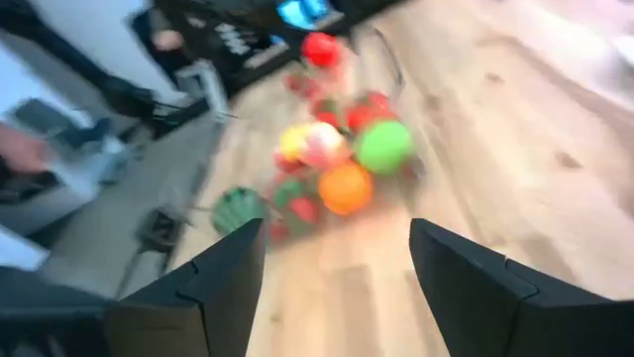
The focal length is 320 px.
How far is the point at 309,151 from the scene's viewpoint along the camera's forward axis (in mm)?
335

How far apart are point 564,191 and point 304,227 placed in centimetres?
22.8

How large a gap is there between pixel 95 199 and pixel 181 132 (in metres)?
3.737

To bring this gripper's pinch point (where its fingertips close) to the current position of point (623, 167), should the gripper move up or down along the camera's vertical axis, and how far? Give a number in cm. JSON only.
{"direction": "up", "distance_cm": 2.6}

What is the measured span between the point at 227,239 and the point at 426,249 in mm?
57

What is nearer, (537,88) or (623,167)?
(623,167)

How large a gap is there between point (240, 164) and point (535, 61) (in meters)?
0.412

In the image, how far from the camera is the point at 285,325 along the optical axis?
0.909 ft

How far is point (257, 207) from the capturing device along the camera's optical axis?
333 mm

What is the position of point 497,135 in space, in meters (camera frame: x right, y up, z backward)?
(0.170, 0.039, -0.297)

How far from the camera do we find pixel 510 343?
0.062m

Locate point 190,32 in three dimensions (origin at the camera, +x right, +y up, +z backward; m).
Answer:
(-0.258, 0.301, -0.665)

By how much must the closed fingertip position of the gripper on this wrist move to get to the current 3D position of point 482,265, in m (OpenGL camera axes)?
(0.027, -0.001, 0.038)

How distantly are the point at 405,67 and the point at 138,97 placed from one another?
65.0 centimetres

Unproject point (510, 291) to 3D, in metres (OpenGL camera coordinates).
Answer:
(0.038, -0.022, -0.061)

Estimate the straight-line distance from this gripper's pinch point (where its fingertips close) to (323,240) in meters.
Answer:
0.216

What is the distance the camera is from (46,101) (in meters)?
3.875

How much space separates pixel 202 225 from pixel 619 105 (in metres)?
0.466

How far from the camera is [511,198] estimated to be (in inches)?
9.85

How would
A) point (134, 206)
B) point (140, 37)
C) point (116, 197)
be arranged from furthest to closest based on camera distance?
1. point (116, 197)
2. point (134, 206)
3. point (140, 37)

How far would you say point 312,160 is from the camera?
1.087 ft

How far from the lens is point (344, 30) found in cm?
68.5

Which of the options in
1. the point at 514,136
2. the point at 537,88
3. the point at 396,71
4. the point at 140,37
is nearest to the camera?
the point at 514,136

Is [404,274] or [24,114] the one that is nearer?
[404,274]

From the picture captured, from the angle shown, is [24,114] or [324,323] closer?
[324,323]

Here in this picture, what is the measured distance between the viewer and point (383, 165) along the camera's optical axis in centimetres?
29.2

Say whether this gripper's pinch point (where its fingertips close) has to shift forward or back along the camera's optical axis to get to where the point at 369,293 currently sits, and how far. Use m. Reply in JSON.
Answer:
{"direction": "forward", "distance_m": 0.149}
